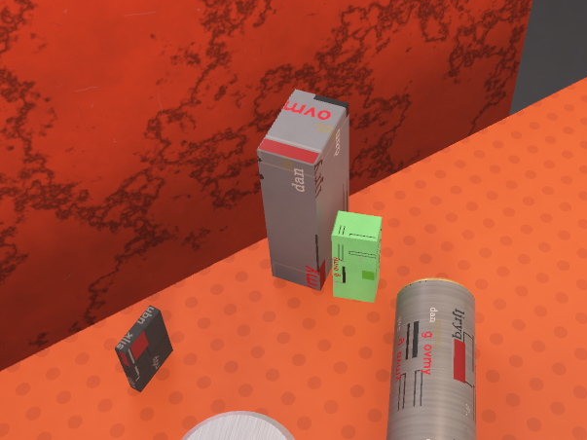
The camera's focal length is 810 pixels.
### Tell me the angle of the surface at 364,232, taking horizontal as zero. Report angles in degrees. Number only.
0

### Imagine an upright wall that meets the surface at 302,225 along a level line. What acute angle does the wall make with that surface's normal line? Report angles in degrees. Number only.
90

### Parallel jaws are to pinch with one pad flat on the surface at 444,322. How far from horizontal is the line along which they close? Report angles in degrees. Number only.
81

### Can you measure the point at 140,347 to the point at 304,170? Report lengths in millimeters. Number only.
152

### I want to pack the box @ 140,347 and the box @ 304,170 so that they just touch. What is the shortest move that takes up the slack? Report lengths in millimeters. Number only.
88

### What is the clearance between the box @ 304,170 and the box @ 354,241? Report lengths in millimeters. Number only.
7

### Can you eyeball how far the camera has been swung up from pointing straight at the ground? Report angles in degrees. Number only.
39

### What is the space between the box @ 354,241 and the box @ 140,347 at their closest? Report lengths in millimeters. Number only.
117

